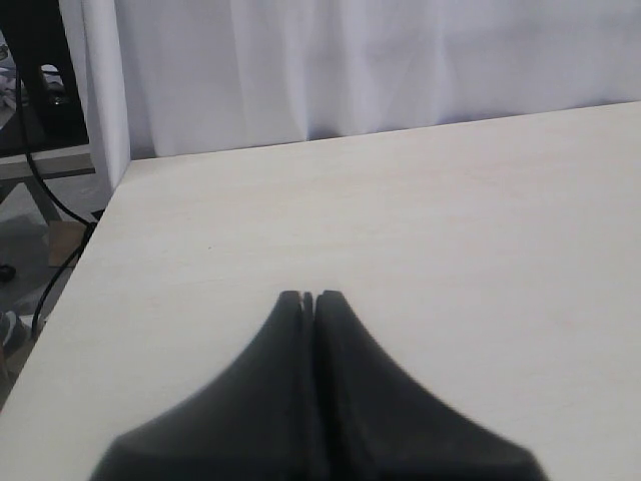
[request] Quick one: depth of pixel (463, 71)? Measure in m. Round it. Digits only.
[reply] 0.67
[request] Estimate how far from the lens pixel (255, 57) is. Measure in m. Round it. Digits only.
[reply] 0.61
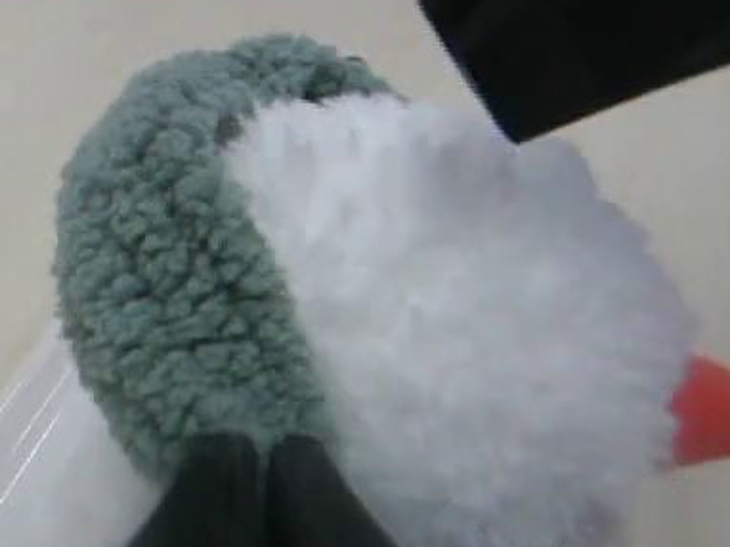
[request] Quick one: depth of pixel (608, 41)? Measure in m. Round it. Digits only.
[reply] 0.13
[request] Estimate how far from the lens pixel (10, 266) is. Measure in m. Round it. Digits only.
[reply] 0.35
